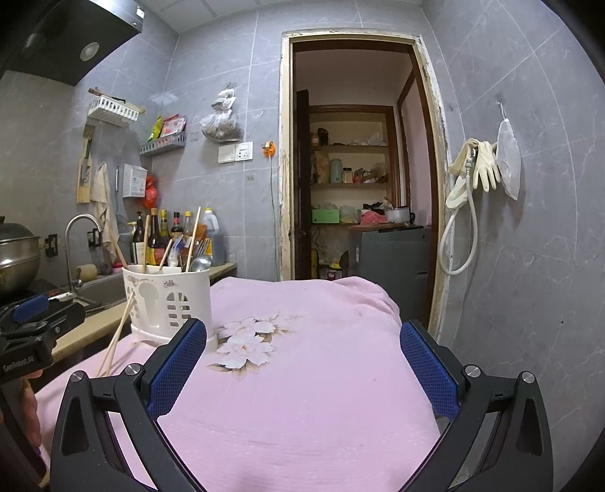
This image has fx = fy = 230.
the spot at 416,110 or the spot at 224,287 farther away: the spot at 416,110
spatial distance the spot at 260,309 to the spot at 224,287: 0.6 ft
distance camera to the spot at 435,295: 3.1 ft
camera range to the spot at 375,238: 4.1 ft
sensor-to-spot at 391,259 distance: 4.2 ft
